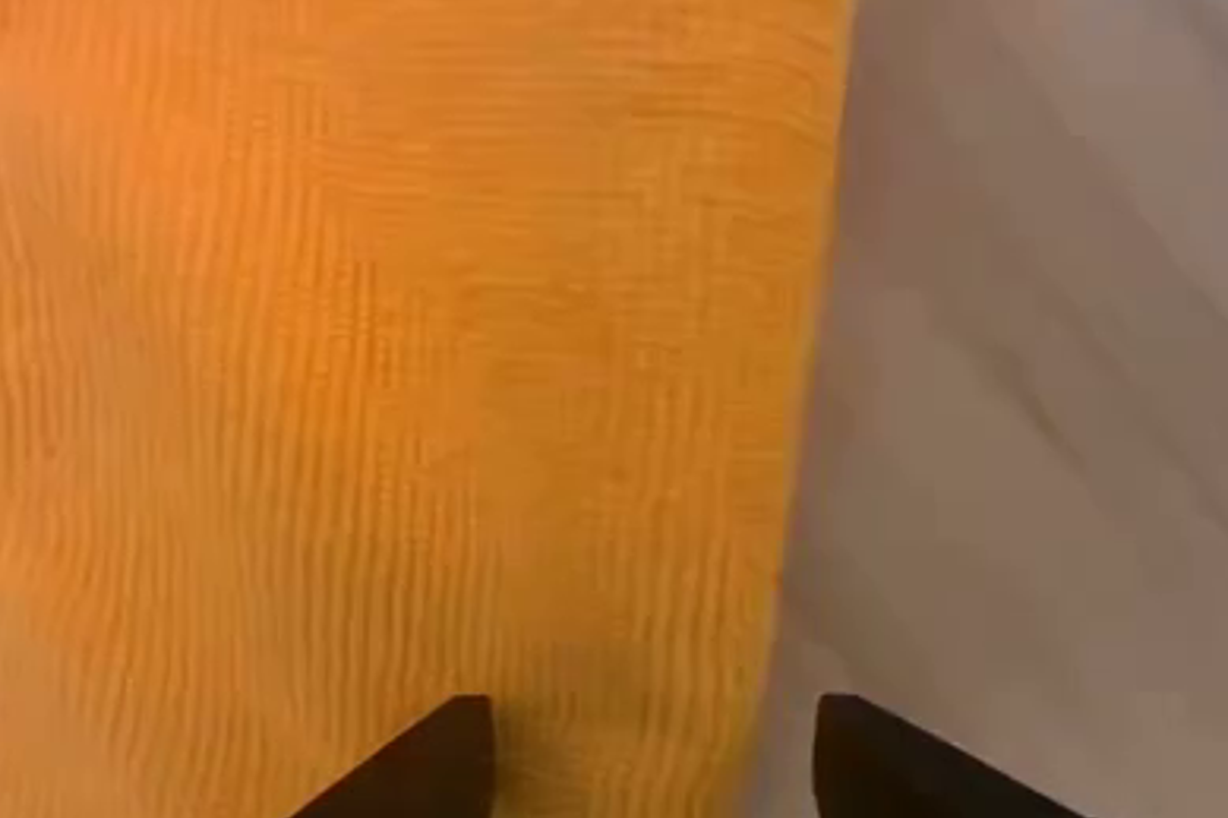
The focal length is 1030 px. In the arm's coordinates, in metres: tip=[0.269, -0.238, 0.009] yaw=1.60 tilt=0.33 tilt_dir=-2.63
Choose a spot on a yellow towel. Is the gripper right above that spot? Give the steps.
Yellow towel: at (190, 330)
Spot straight below the gripper: (675, 716)
Gap right in the picture ≈ -0.057 m
Gap up in the picture ≈ 0.044 m
Picture right, in the arm's axes = (cos(yaw), sin(yaw)) = (cos(1.60), sin(1.60)) = (-0.029, 1.000)
Picture up, in the arm's axes = (-sin(yaw), cos(yaw)) = (-1.000, -0.029)
Move = gap right × picture right + gap up × picture up = -0.057 × (-0.029, 1.000) + 0.044 × (-1.000, -0.029) = (-0.042, -0.058) m
Target = tip + move = (0.269, -0.238) + (-0.042, -0.058) = (0.227, -0.296) m
Length of the move = √((-0.042)² + (-0.058)²) = 0.072 m
Lined up (within 0.02 m)? 0.072 ≥ 0.02, so no
